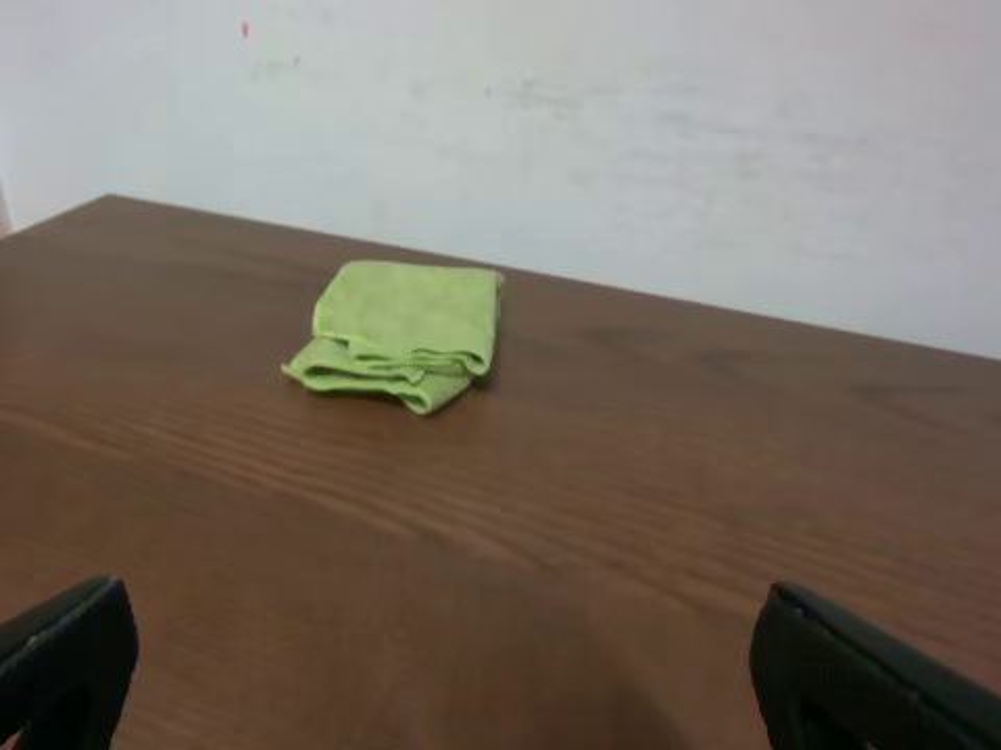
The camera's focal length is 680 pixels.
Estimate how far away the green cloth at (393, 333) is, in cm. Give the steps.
Actual span ≈ 11.7 cm
Edge pixels: (313, 324), (493, 346)
Apparent span = √((493 - 313)² + (346 - 324)²) = 181 px
Depth = focal length × actual span / apparent span = 680 × 11.7 / 181 = 44.0 cm
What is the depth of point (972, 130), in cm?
49.9
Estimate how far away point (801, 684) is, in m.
0.083
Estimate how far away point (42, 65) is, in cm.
71.0
